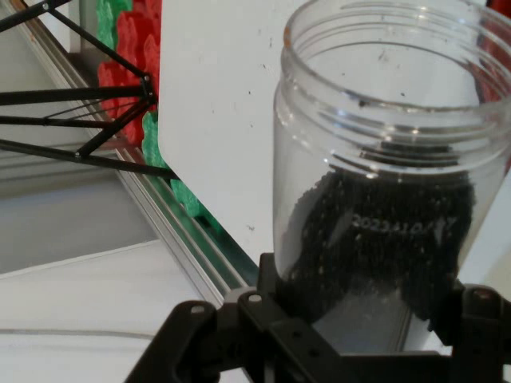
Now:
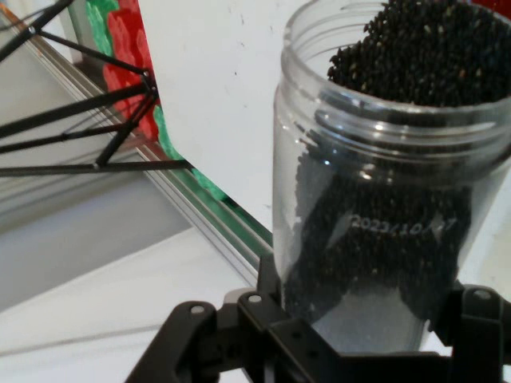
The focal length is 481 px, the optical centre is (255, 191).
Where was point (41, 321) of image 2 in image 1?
out of view
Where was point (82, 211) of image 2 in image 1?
[47, 201]
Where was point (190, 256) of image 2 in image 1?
[151, 267]
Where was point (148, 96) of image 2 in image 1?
[142, 100]
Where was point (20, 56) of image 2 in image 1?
[9, 37]
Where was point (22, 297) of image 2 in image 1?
out of view
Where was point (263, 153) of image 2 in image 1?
[259, 175]
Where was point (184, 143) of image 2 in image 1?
[173, 149]
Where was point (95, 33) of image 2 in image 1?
[100, 29]
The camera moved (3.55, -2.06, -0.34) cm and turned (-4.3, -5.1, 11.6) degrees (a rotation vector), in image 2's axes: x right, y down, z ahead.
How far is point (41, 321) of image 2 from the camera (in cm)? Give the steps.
In image 1: out of view, so can't triangulate
Depth by eye ≈ 75.2 cm
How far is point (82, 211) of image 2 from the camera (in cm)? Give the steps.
In image 1: (47, 201)
Lens distortion: small
Corrected for the turn = (47, 201) rotated by (4.3, 5.1, -11.6) degrees = (99, 201)
Disparity in x = 99 - 82 = 17 px
Pixels from centre = 99 - 255 = -156 px
Depth = (focal length × move right - pixels from centre × move ahead) / disparity = (481 × 3.55 - (-156) × (-0.34)) / 17 = (1707.55 - 53.04) / 17 = 1654.51 / 17 = 97.3 cm
